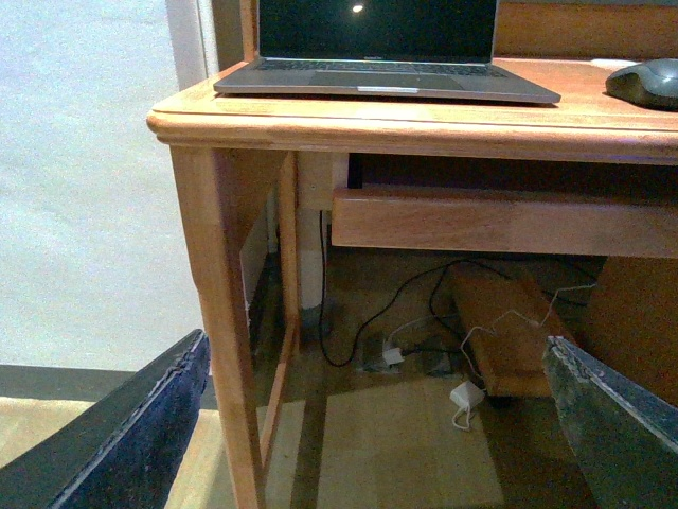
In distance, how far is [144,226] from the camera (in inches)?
27.70

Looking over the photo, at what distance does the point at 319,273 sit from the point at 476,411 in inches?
20.43

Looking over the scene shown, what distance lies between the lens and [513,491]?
2.829 ft

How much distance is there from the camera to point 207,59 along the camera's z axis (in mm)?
641

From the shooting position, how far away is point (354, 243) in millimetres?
365

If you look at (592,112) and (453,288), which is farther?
(453,288)

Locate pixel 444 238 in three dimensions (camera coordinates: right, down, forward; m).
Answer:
(0.091, -0.019, 0.363)

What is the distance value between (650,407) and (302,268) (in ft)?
3.36

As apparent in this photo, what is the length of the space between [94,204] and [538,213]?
2.154 feet

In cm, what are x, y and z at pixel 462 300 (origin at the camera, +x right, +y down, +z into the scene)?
(37.6, 12.1, 128.1)

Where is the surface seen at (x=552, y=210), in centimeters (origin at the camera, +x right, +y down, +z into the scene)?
(17.9, -4.2, 35.2)

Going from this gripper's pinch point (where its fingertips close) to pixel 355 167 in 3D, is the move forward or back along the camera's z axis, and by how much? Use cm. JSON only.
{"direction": "forward", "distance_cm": 25.1}

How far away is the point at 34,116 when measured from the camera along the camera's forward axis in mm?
610

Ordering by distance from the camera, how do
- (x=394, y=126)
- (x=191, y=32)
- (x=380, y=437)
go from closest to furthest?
(x=394, y=126), (x=191, y=32), (x=380, y=437)

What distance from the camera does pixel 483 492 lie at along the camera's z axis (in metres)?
0.86

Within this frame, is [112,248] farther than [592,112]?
Yes

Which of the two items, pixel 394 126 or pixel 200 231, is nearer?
pixel 394 126

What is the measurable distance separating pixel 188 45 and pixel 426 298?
1054mm

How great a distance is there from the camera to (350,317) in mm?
1316

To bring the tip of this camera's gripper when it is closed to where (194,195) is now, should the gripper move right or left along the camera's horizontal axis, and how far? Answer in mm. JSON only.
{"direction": "left", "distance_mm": 132}

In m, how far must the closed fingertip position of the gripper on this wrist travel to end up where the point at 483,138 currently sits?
0.25

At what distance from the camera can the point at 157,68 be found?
1.893ft

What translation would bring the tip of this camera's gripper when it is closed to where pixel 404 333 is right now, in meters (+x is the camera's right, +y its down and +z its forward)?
(0.187, 0.196, 1.160)

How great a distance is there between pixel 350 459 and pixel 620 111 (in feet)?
2.68

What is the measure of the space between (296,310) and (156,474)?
3.305ft

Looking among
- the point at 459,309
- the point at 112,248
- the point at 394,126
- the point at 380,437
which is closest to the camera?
the point at 394,126

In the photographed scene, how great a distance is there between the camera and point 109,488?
65 millimetres
